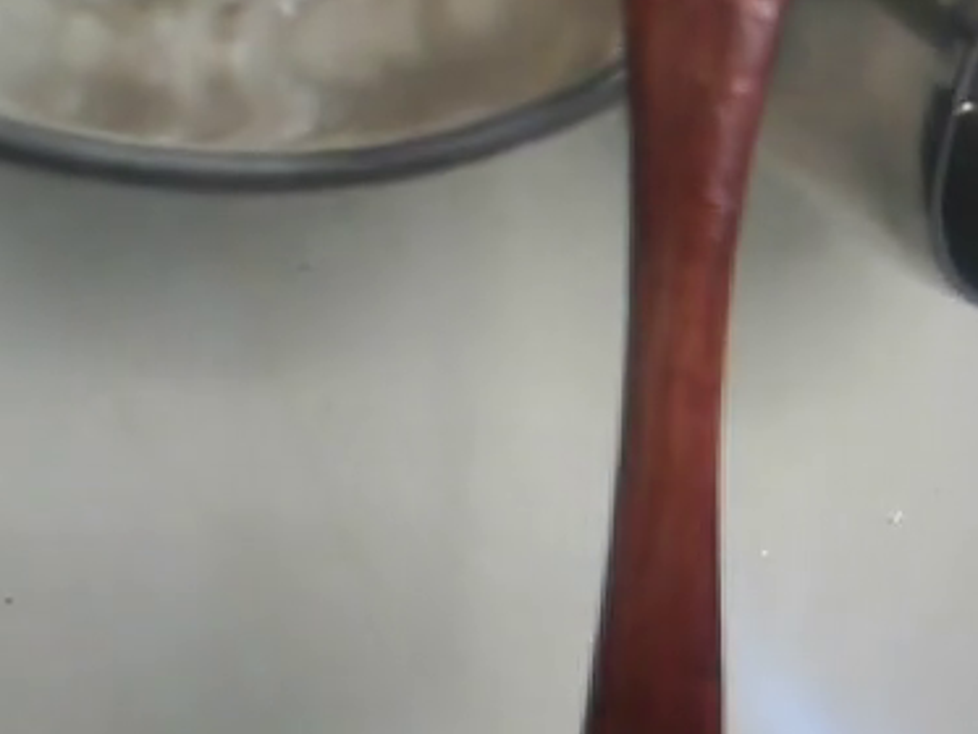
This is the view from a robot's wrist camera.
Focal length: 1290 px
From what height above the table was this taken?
16.0 cm.

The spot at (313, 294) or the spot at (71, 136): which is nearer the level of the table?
The spot at (313, 294).

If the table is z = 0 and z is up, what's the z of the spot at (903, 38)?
6.8 cm.

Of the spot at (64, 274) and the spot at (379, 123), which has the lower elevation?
The spot at (64, 274).

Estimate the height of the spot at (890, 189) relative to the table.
7.0 cm.

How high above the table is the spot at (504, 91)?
6.6 cm.

